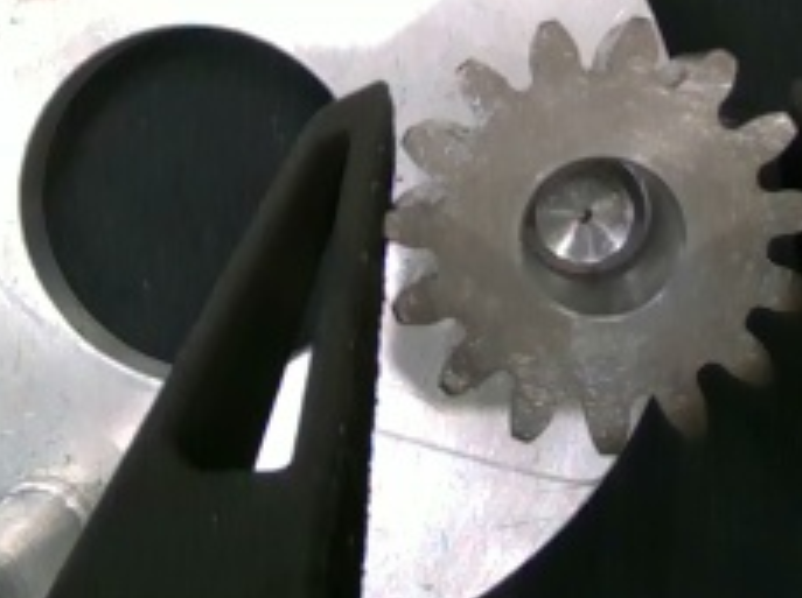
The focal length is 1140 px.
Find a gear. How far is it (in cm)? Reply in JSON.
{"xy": [593, 218], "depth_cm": 11.7}
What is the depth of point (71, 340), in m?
0.16
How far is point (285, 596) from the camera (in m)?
0.07
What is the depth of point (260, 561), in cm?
7.0
